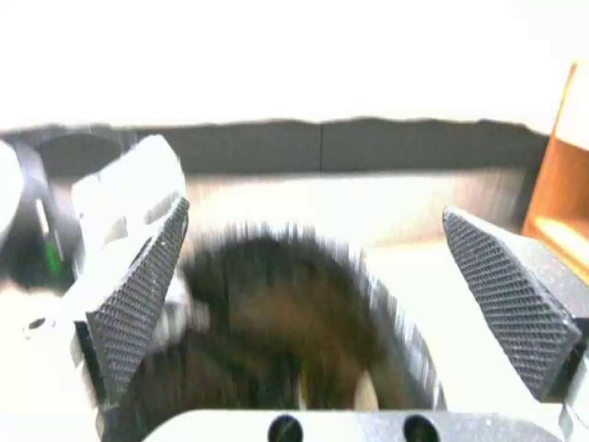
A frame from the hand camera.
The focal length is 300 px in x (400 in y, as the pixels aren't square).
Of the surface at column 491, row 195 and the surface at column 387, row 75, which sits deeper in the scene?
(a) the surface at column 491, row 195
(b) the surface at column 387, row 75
a
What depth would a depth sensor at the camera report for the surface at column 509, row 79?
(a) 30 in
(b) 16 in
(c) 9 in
a
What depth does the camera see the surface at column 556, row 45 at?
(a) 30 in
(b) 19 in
a
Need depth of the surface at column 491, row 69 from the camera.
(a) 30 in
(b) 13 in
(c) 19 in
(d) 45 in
a
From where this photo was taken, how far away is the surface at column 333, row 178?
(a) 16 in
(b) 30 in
b
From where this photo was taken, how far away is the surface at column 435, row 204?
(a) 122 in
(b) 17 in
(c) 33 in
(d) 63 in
c
